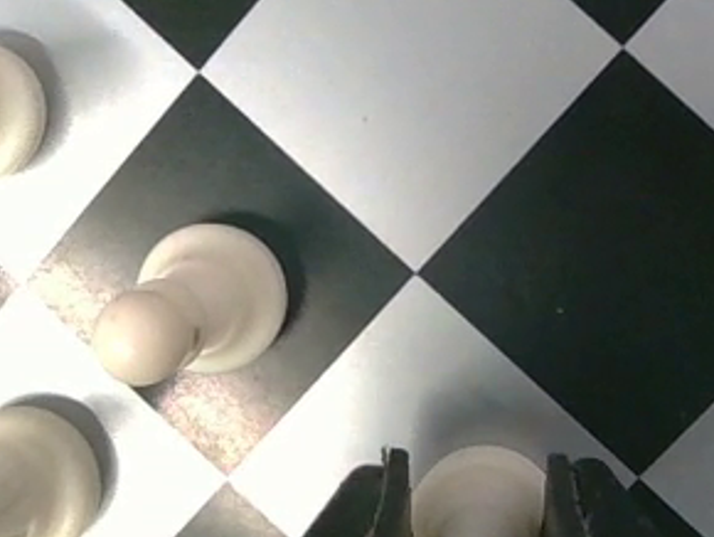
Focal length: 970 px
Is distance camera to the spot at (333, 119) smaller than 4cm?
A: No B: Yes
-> A
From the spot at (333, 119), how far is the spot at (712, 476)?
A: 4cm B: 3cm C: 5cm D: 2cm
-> C
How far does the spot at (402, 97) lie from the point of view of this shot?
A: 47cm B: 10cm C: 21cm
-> B
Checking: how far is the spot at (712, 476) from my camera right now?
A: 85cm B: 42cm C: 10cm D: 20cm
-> C
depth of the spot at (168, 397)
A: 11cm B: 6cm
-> A
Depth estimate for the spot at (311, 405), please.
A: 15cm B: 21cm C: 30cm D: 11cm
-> D
